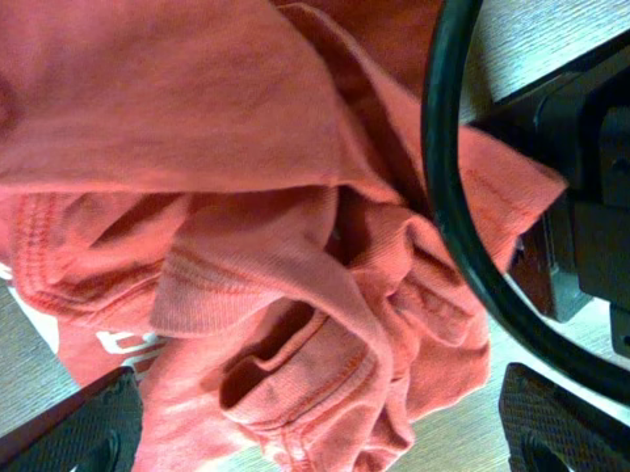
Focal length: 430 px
measured depth of the spot at pixel column 76, row 133 ... 13 centimetres
depth to the spot at pixel column 385, row 101 ... 17 centimetres
measured depth of the spot at pixel column 47, row 380 ... 21 centimetres
camera-nearest of the spot at pixel column 67, row 420 and the spot at pixel column 66, row 139 ... The spot at pixel column 67, row 420
the spot at pixel column 621, row 251 distance from viewpoint ... 9 centimetres
the spot at pixel column 76, row 133 / the spot at pixel column 67, row 420 distance ... 9 centimetres
